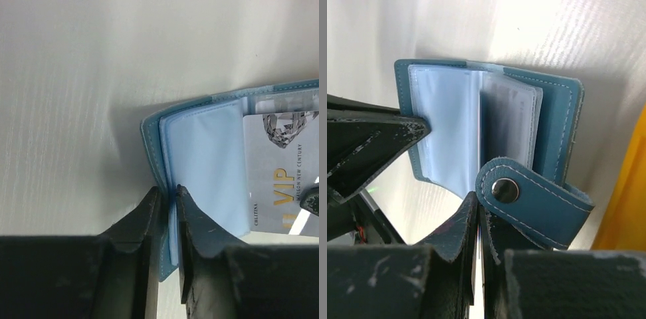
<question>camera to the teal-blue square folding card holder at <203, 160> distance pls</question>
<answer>approximately 0.149 m</answer>
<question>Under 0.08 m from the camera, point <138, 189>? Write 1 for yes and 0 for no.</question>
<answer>0</answer>
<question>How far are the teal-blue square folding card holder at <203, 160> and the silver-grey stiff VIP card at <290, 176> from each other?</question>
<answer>approximately 0.057 m</answer>
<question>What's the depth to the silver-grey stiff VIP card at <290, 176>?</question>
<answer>approximately 0.158 m</answer>
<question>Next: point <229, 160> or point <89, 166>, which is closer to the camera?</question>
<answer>point <89, 166></answer>
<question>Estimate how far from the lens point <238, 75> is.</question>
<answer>approximately 0.158 m</answer>
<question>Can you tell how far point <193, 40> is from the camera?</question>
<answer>approximately 0.142 m</answer>
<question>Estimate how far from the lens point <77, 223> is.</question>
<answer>approximately 0.140 m</answer>
